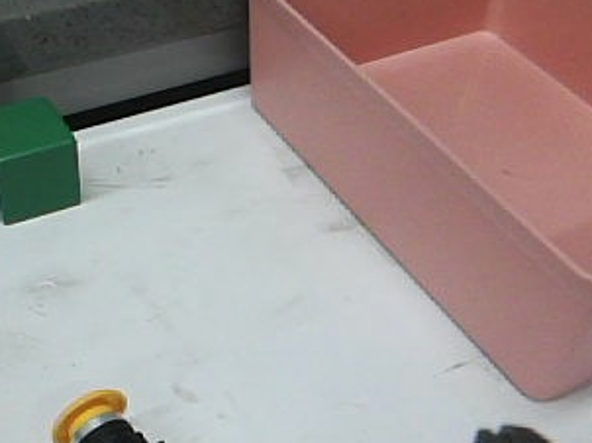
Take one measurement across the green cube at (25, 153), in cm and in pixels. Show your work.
True size ≈ 6.5 cm
Endpoints: (15, 105), (38, 214)
Size in the image = √((38 − 15)² + (214 − 105)²) = 111 px
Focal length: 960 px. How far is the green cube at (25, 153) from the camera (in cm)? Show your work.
Depth = focal length × true size / size in the image = 960 × 6.5 / 111 = 56.2 cm
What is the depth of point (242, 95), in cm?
67.1
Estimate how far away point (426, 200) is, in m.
0.51
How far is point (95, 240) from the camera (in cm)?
55.9
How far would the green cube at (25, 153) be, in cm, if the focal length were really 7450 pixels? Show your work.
Depth = focal length × true size / size in the image = 7450 × 6.5 / 111 = 436.3 cm
